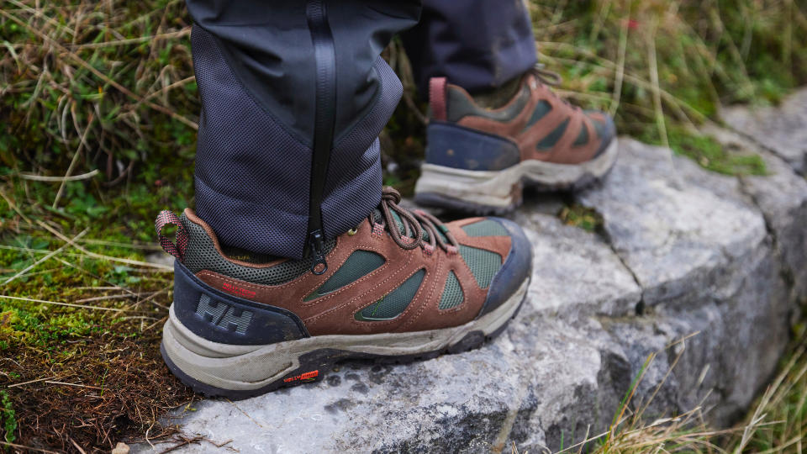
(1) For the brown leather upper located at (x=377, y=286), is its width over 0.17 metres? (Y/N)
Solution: N
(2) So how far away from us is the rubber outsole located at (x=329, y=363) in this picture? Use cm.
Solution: 65.0 centimetres
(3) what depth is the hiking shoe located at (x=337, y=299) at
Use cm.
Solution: 62.2 centimetres
